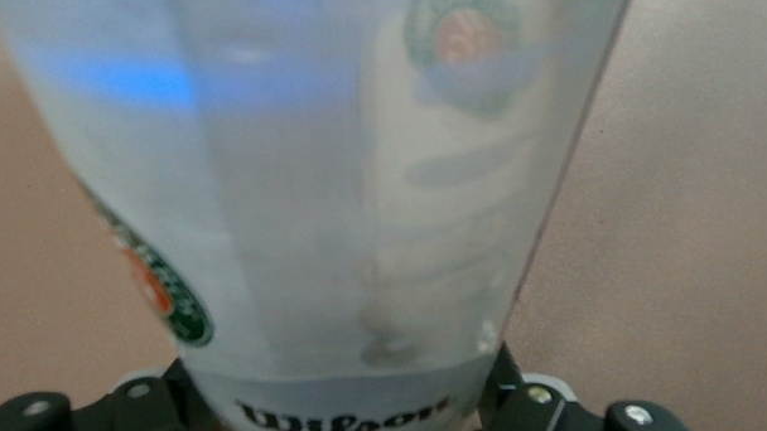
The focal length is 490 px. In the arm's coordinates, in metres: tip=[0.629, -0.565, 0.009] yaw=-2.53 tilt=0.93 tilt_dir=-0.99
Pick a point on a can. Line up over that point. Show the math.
Can: pixel (343, 182)
Spot straight below the gripper: (354, 358)
Gap right in the picture ≈ 0.002 m
Gap up in the picture ≈ -0.026 m (measured in the arm's xy plane; from this camera angle, the point appears above the landing spot)
Picture right, in the arm's axes = (cos(yaw), sin(yaw)) = (cos(-2.53), sin(-2.53)) = (-0.819, -0.574)
Picture up, in the arm's axes = (-sin(yaw), cos(yaw)) = (0.574, -0.819)
Move = gap right × picture right + gap up × picture up = 0.002 × (-0.819, -0.574) + (-0.026) × (0.574, -0.819) = (-0.017, 0.020) m
Target = tip + move = (0.629, -0.565) + (-0.017, 0.020) = (0.612, -0.545) m
Length of the move = √((-0.017)² + 0.020²) = 0.026 m
Lined up before the move (within 0.02 m)? 0.026 ≥ 0.02, so no
